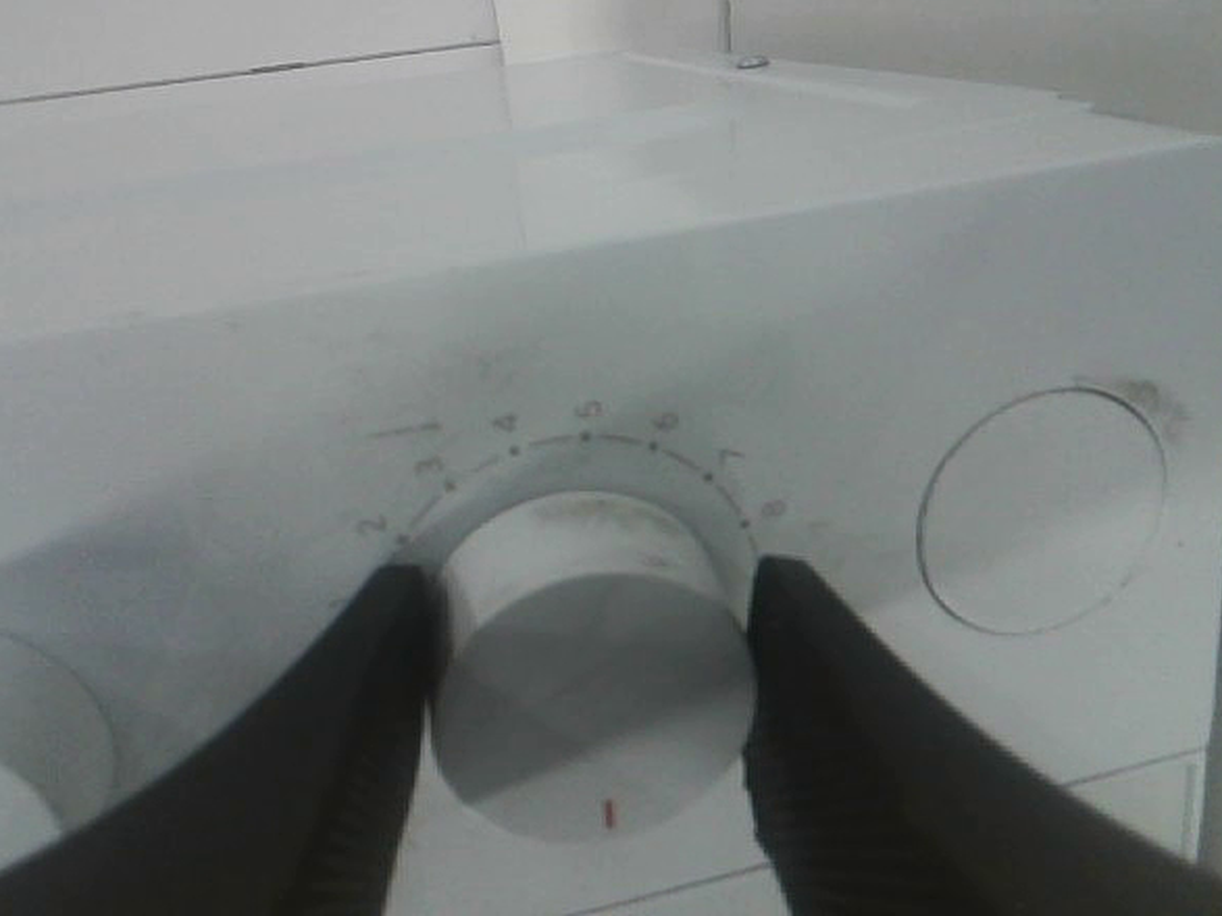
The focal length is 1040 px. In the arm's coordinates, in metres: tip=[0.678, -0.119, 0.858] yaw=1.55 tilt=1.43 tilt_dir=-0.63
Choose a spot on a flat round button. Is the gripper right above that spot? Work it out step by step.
Flat round button: at (1037, 509)
Where the gripper would land: (581, 646)
Offset right in the picture ~ -0.003 m
Offset up in the picture ~ -0.010 m (as if seen from straight overhead; perspective puts the point's pixel above the landing spot)
Picture right, in the arm's axes = (cos(yaw), sin(yaw)) = (cos(1.55), sin(1.55)) = (0.021, 1.000)
Picture up, in the arm's axes = (-sin(yaw), cos(yaw)) = (-1.000, 0.021)
Move = offset right * picture right + offset up * picture up = -0.003 * (0.021, 1.000) + (-0.010) * (-1.000, 0.021) = (0.010, -0.003) m
New position = tip + move = (0.678, -0.119) + (0.010, -0.003) = (0.688, -0.122) m
Length of the move = sqrt(0.010**2 + (-0.003)**2) = 0.010 m
Lined up (within 0.02 m)? 0.010 < 0.02, so yes
